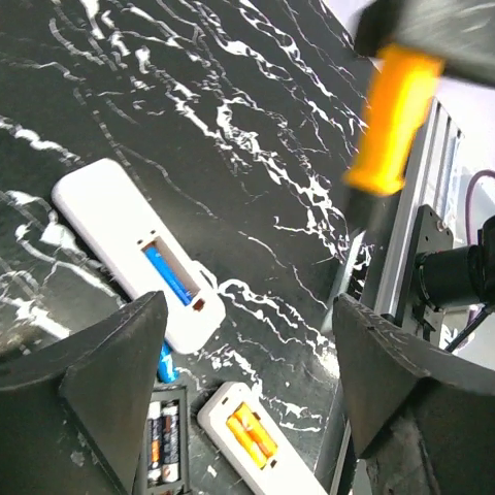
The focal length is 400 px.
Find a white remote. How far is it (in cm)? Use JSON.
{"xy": [140, 259], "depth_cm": 24.4}
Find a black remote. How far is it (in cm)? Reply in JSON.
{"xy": [165, 446], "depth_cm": 24.0}
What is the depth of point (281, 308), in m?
0.33
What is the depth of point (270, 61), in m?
0.40
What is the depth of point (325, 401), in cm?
33.9
